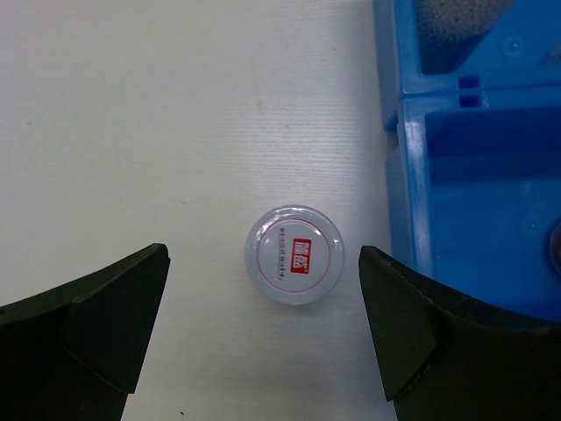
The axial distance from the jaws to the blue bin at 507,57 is 20 cm.
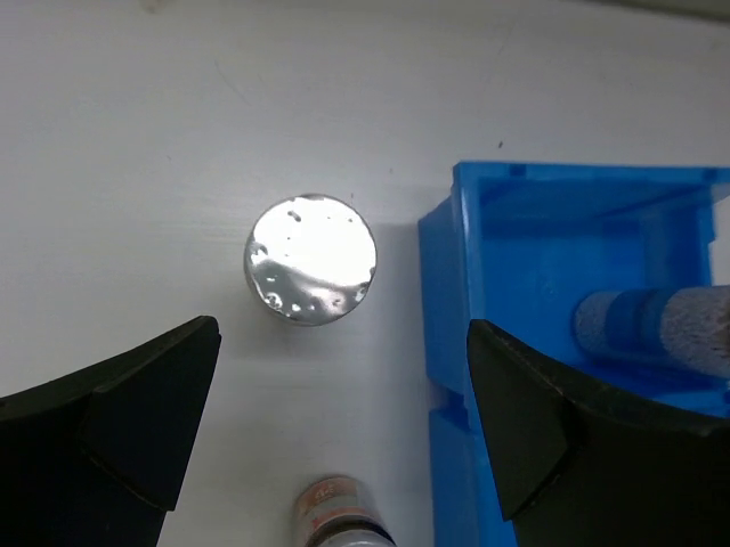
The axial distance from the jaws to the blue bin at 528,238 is 19 cm.
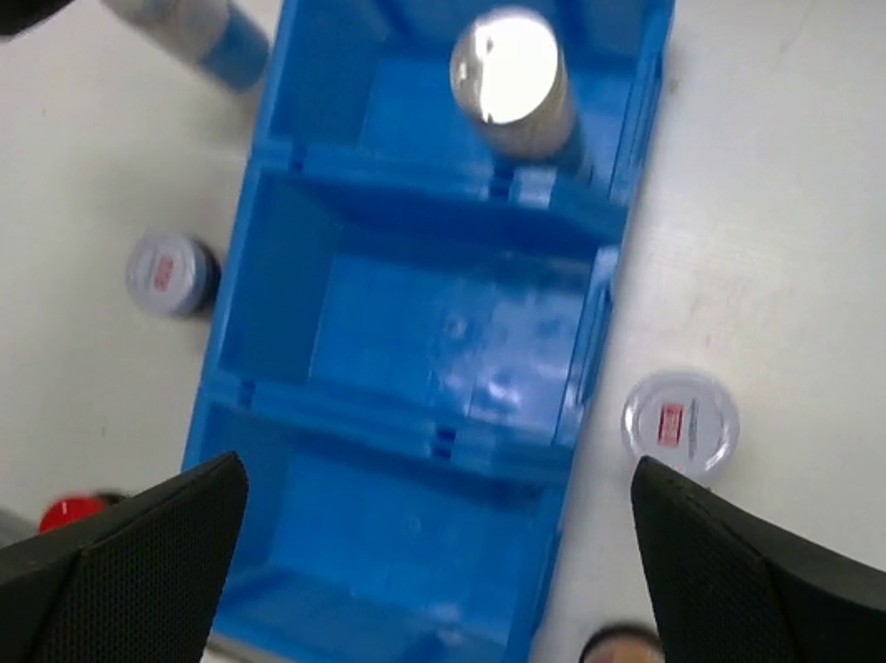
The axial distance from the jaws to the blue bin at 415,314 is 28 cm.
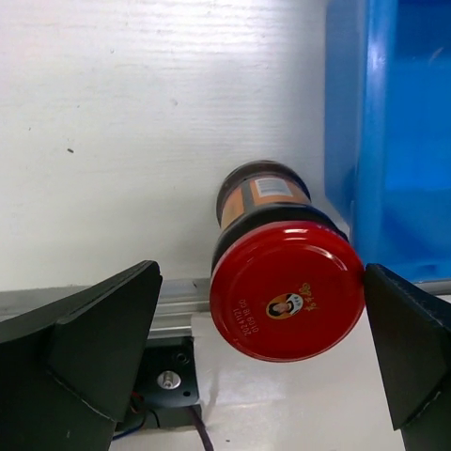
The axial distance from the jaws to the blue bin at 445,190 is 12 cm.
